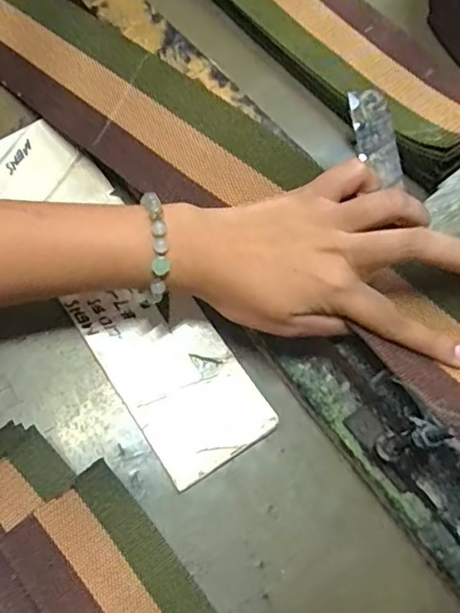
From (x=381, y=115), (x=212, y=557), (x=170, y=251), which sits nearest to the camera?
(x=170, y=251)

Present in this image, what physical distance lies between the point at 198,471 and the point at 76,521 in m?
0.08

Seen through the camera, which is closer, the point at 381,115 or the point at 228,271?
the point at 228,271

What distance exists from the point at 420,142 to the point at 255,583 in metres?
0.30

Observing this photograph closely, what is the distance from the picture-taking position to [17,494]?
321mm

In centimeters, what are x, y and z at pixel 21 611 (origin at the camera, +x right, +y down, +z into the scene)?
(-11.8, 17.0, 31.7)

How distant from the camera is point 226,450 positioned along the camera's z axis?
36.4 centimetres

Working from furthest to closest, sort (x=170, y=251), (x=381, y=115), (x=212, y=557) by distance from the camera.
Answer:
(x=381, y=115), (x=212, y=557), (x=170, y=251)

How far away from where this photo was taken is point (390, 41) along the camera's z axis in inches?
17.79

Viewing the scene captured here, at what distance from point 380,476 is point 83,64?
0.32 metres

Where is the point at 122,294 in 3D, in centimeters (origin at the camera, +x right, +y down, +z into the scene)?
(-7.5, -0.9, 38.7)

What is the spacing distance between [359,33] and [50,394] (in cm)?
35.0

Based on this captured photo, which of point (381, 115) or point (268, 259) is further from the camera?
point (381, 115)

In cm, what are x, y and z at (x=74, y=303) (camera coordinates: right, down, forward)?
(-10.6, -0.2, 37.8)

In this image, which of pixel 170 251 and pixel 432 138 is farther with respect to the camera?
pixel 432 138

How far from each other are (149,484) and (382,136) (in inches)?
10.33

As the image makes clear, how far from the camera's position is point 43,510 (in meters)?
0.32

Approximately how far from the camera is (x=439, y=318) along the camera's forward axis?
341 mm

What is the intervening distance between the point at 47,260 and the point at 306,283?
13.8 centimetres

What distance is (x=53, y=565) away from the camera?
32.2 cm

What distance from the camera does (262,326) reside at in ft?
1.09

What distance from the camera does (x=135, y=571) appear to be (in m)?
0.33

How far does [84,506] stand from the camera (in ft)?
1.07
